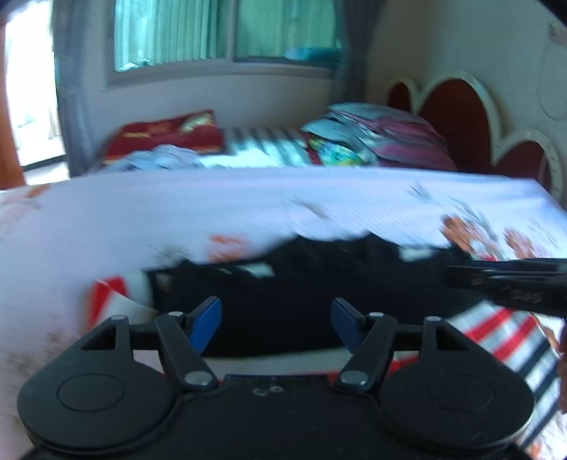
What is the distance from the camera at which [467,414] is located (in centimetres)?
3.8

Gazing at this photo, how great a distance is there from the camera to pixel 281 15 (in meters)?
1.425

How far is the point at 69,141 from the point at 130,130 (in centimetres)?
48.8

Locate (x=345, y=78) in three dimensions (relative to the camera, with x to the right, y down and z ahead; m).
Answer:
(0.451, -1.083, 1.470)

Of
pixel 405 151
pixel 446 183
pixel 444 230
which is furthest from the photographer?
pixel 405 151

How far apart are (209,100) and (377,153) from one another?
3.759ft

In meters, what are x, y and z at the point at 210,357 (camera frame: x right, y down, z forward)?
(-0.050, 0.087, 0.178)

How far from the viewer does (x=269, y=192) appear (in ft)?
1.242

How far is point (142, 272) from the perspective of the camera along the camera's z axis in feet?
0.735

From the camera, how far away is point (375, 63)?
1.434 metres

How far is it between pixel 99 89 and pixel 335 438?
1936 mm

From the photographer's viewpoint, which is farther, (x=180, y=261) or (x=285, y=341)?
(x=180, y=261)

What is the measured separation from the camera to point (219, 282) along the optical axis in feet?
0.765

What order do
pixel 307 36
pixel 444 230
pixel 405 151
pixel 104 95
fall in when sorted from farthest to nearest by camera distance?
pixel 307 36 → pixel 104 95 → pixel 405 151 → pixel 444 230

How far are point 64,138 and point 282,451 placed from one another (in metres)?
1.936

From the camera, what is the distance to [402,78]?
4.571ft

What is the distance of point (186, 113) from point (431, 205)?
5.094ft

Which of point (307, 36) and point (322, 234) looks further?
point (307, 36)

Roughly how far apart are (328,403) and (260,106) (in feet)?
5.797

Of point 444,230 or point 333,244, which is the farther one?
point 444,230

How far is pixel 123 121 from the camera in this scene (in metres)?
1.361

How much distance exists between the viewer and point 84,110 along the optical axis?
1203 mm

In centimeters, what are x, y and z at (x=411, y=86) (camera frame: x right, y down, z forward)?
(86.4, -99.6, 132.6)
